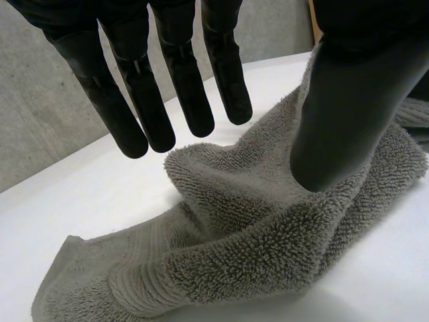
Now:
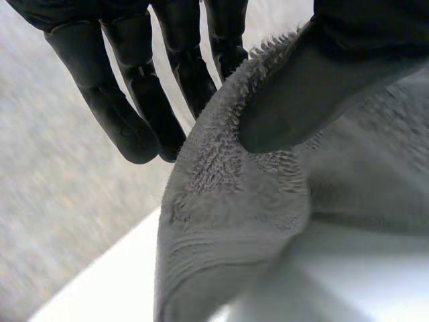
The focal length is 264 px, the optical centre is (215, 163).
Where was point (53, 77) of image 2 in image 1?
out of view
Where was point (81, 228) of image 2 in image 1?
out of view
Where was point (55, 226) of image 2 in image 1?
out of view
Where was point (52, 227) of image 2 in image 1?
out of view
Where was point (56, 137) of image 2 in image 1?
out of view
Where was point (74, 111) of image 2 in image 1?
out of view
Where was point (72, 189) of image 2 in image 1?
out of view
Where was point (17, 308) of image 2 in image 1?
out of view
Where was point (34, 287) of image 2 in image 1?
out of view
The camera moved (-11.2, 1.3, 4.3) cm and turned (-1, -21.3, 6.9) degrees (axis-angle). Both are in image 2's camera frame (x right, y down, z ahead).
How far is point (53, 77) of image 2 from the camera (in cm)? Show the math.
In image 1: out of view, so can't triangulate
Estimated depth ≈ 54.1 cm
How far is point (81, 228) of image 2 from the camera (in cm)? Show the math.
In image 1: out of view, so can't triangulate
Estimated depth ≈ 59.2 cm
